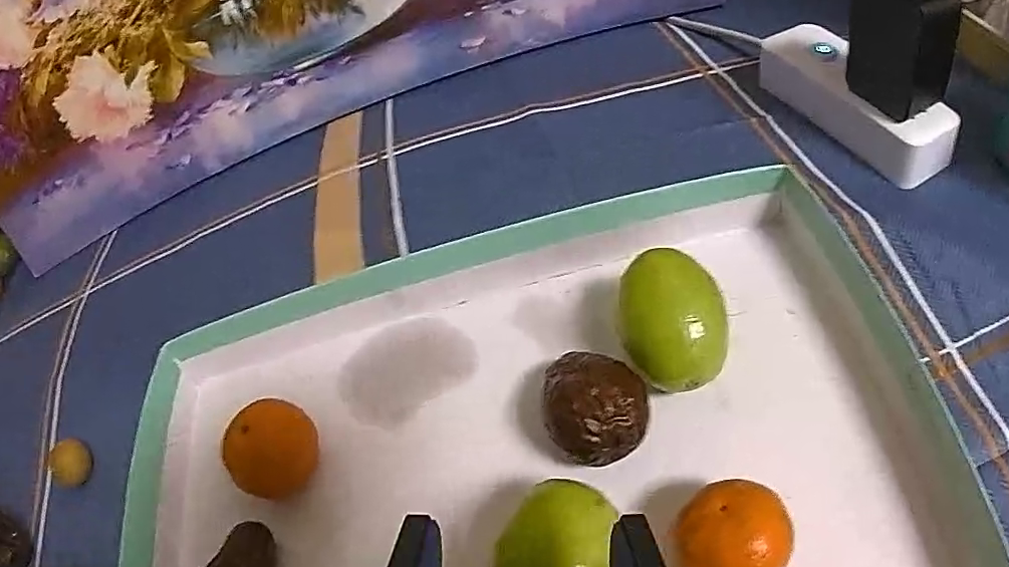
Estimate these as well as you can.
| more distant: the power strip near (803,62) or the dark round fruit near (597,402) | the power strip |
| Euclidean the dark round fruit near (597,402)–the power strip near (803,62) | 227 mm |
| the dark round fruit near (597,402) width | 33 mm |
